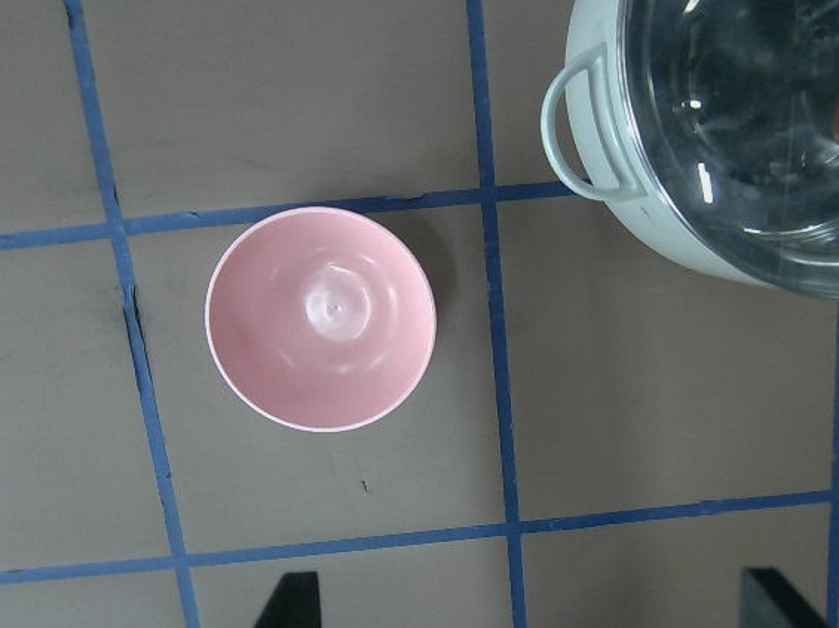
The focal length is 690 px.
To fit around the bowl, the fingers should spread 5.2 inches.
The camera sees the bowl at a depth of 17.6 inches.
